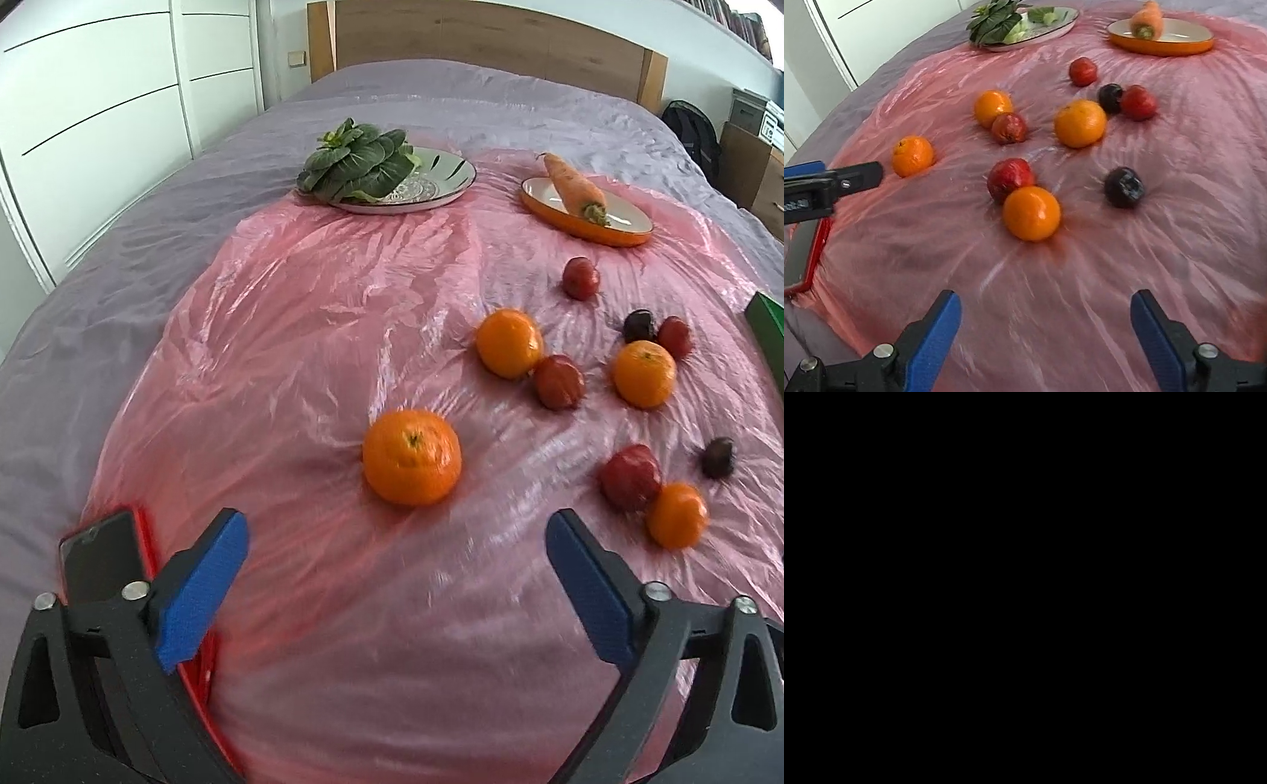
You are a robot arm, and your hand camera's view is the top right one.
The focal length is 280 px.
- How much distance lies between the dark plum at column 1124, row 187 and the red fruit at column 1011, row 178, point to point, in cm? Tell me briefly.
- I get 7.9 cm.
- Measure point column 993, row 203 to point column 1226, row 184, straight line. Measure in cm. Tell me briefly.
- Somewhere around 17.2 cm.
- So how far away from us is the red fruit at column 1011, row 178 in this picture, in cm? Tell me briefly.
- About 20.4 cm.
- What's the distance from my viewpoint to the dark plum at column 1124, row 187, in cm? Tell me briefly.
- Roughly 17.6 cm.
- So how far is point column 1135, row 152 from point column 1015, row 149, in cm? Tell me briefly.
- Somewhere around 10.3 cm.
